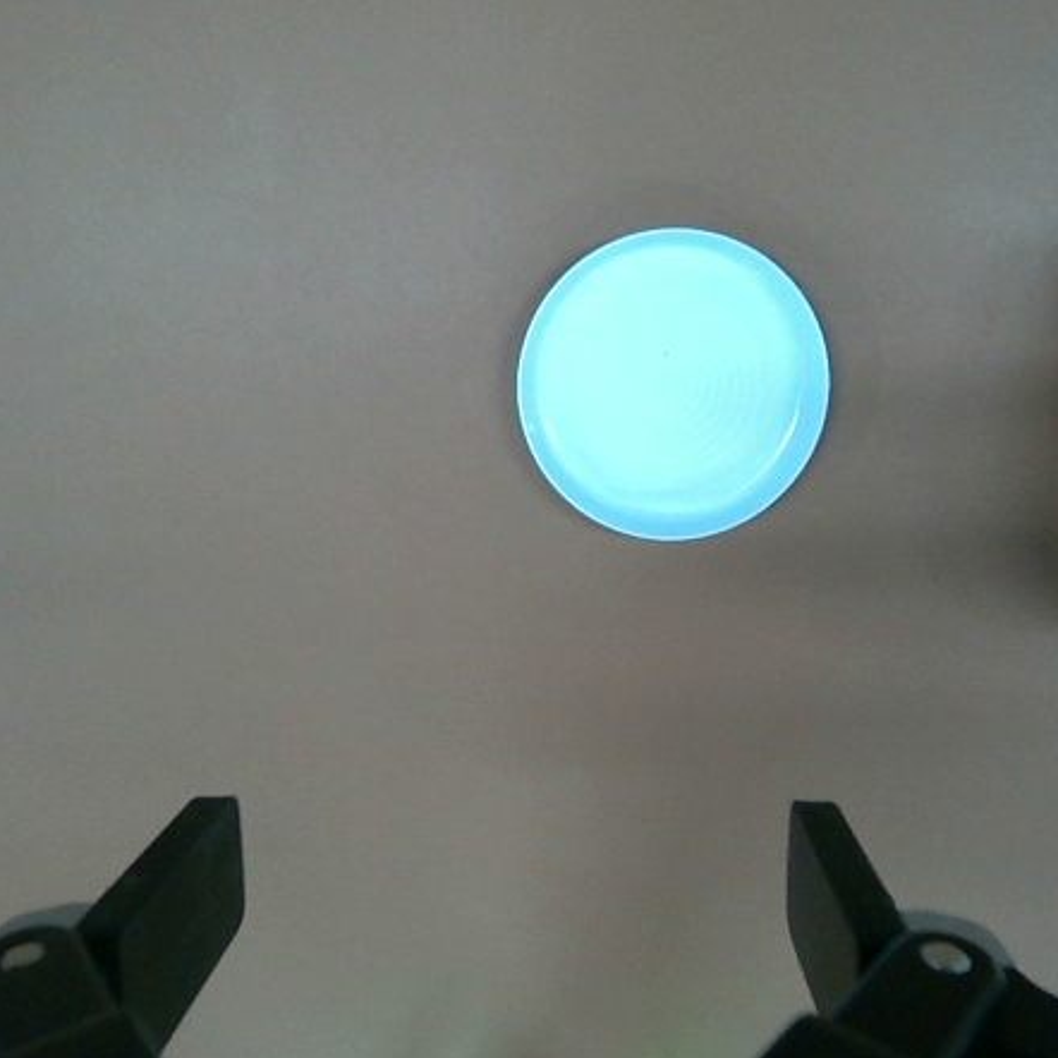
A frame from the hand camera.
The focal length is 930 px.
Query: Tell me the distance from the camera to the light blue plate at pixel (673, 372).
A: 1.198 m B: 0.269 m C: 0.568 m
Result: C
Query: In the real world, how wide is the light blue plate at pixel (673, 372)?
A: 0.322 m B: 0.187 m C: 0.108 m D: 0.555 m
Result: B
